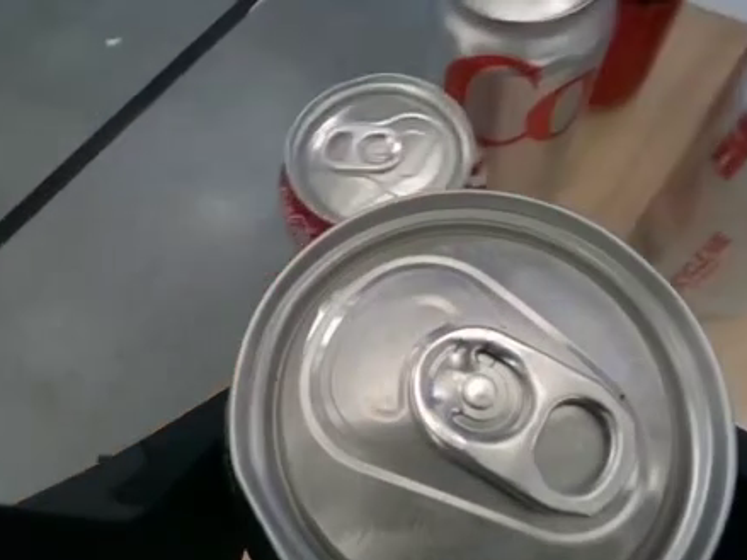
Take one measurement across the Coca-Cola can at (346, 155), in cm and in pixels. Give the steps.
True size ≈ 5.7 cm
Endpoints: (282, 179), (464, 112)
Size in the image = √((464 − 282)² + (179 − 112)²) = 194 px
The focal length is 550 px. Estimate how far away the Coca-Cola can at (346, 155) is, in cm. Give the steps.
Distance from the camera = focal length × true size / size in the image = 550 × 5.7 / 194 = 16.2 cm
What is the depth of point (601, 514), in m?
0.07
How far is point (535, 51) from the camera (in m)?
0.18
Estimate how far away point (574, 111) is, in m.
0.21
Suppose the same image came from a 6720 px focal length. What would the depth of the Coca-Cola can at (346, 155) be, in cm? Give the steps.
Distance from the camera = focal length × true size / size in the image = 6720 × 5.7 / 194 = 197.4 cm
